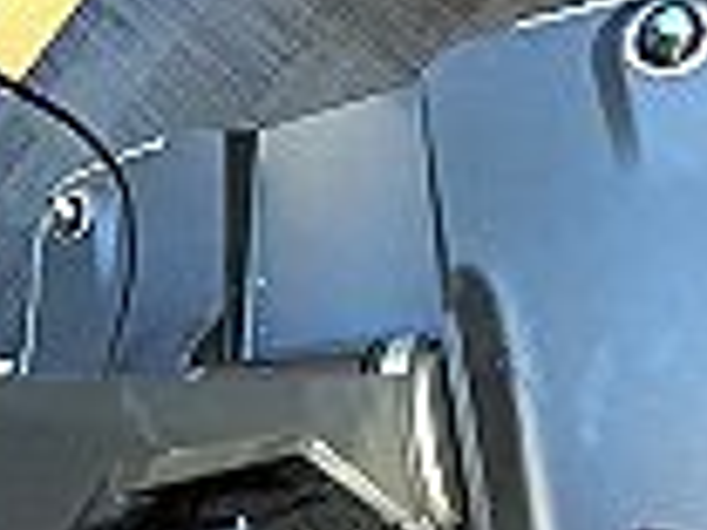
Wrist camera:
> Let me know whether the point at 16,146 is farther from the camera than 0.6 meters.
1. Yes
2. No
1
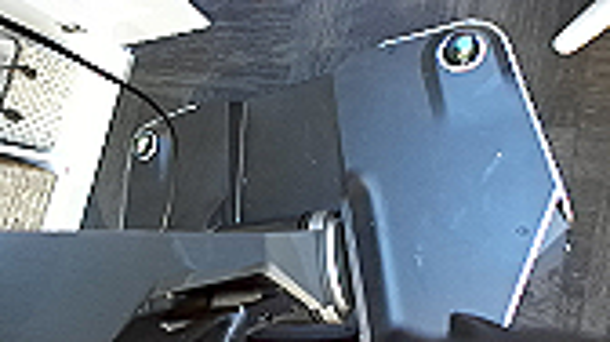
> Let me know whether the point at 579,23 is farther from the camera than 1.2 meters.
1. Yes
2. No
2
